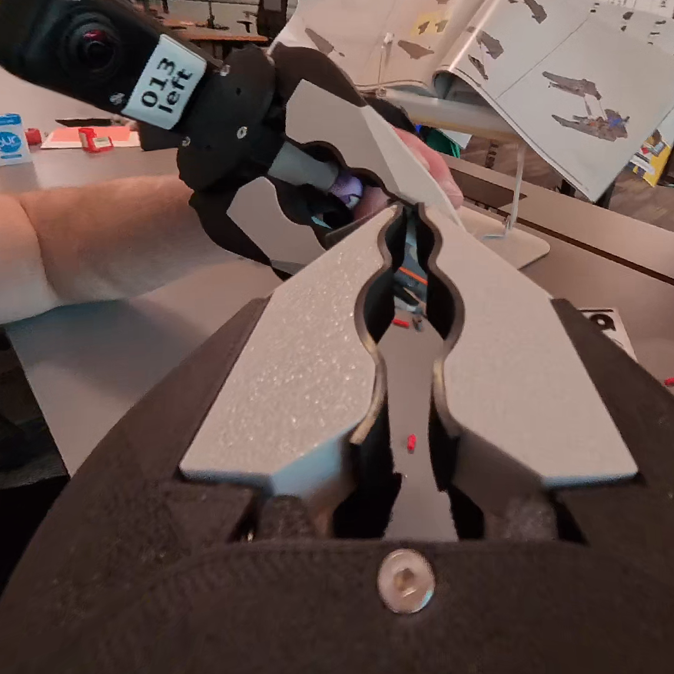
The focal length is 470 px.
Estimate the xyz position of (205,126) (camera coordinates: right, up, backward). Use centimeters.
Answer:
(-6.2, 10.4, -22.7)

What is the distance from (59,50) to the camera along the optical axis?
17.5cm

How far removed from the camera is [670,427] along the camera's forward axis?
2.62 inches

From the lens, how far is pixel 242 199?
0.686ft

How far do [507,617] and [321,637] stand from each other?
18 mm

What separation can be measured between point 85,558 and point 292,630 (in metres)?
0.027

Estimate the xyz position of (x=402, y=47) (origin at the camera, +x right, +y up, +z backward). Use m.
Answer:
(0.078, 0.350, -0.508)

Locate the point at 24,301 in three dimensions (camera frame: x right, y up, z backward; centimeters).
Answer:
(-24.5, 3.8, -42.9)

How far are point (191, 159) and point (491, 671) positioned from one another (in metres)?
0.235

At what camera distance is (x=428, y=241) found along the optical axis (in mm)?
117

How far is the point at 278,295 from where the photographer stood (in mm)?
98

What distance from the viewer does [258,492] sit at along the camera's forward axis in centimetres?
6.9

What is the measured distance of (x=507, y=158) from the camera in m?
3.354

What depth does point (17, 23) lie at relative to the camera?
0.546 feet

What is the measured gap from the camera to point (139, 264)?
0.414 meters
